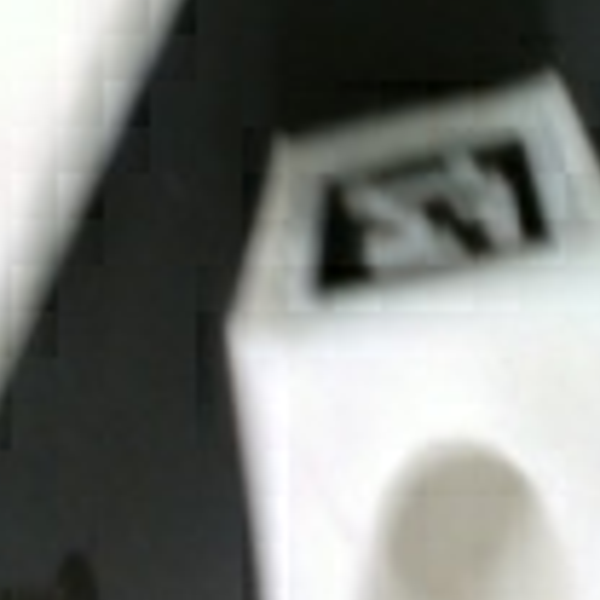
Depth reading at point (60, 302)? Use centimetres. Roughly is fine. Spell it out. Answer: ten centimetres
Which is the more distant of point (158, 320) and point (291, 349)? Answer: point (158, 320)
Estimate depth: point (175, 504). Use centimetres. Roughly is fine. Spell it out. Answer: eleven centimetres
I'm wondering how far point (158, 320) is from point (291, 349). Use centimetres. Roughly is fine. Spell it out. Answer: three centimetres
